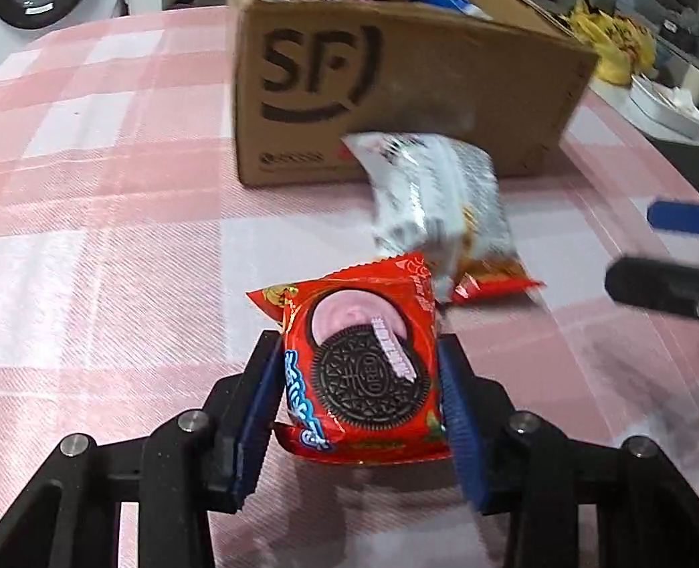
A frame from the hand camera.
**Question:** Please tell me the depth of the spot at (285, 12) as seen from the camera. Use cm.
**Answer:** Around 17.0 cm.

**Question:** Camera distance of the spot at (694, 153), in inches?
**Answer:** Around 34.8 in.

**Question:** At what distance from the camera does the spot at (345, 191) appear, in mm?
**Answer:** Around 281 mm.

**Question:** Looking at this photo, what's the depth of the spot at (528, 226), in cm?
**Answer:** Around 29.3 cm.

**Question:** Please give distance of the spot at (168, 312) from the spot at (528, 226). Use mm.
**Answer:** Around 255 mm.

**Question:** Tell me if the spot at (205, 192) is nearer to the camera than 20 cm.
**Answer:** Nope.

